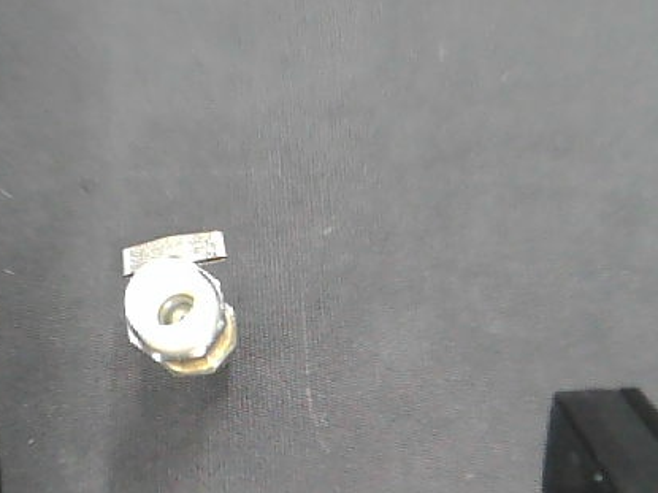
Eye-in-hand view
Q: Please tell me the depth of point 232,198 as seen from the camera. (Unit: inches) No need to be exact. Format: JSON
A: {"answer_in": 16}
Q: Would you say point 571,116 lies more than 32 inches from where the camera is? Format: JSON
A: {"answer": false}
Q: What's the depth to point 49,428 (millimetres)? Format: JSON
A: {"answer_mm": 372}
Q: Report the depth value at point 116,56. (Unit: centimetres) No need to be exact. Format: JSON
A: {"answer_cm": 43}
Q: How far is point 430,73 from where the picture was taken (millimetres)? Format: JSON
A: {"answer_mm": 433}
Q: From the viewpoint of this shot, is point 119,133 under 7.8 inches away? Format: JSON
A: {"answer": false}
